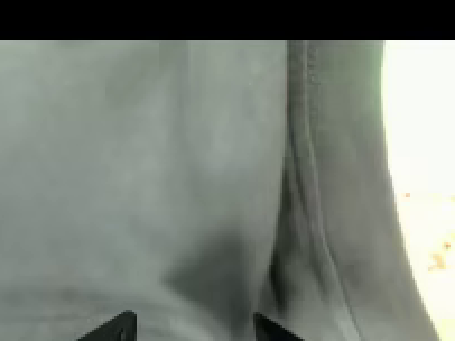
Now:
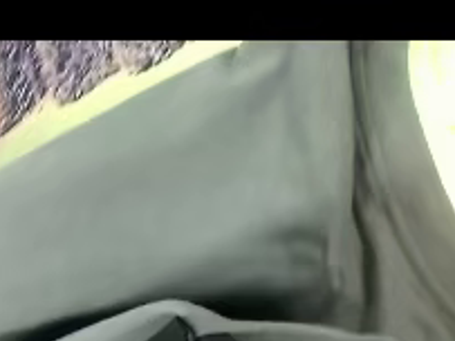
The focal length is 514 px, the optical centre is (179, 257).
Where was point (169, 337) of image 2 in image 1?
on the gripper
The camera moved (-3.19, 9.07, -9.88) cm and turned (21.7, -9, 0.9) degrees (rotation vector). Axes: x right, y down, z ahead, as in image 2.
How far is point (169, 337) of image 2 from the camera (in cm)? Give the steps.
Same point in image 1: it moves with the camera, so can't triangulate
Depth by eye ≈ 14.1 cm
